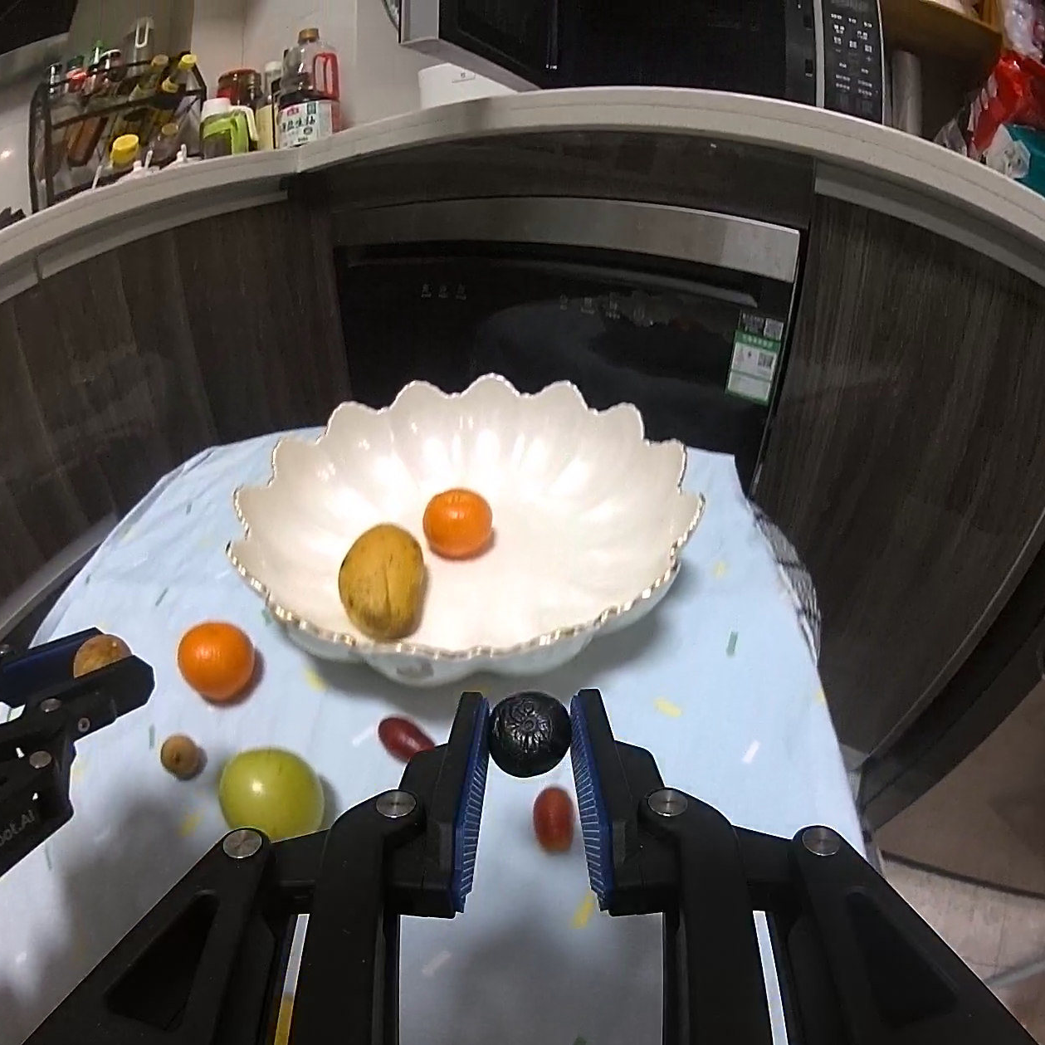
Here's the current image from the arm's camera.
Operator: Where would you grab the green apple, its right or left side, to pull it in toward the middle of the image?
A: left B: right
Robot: B
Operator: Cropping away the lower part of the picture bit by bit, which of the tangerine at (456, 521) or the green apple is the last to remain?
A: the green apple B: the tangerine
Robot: B
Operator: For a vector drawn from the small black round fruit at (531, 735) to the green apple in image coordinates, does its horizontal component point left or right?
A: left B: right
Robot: A
